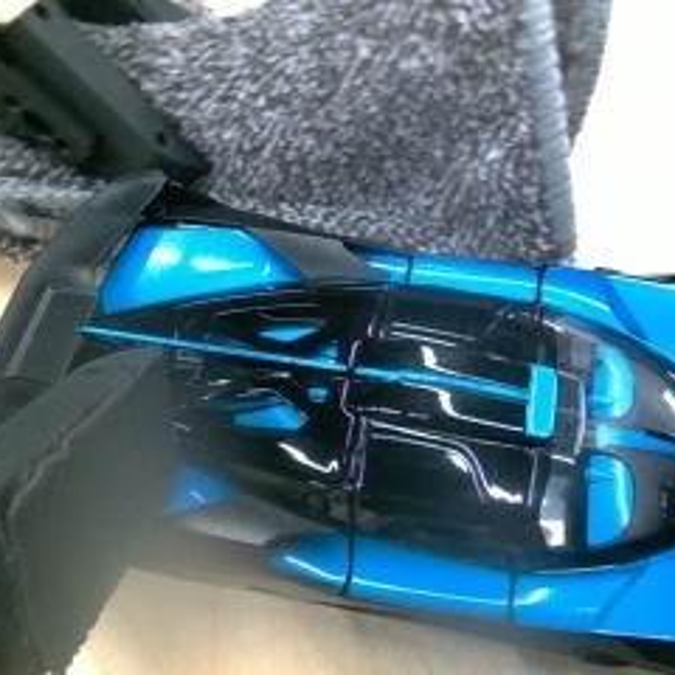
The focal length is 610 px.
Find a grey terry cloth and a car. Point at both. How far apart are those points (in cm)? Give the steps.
Grey terry cloth: at (381, 116), depth ≈ 10.8 cm
Car: at (454, 414), depth ≈ 9.1 cm
Gap in the image plane ≈ 5.2 cm
Depth gap = 10.8 - 9.1 = 1.7 cm
Total distance = sqrt(gap in the image plane^2 + depth gap^2) = sqrt(5.2^2 + 1.7^2) = 5.5 cm
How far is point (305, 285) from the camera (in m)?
0.108
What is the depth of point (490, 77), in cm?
10.1
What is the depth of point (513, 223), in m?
0.112
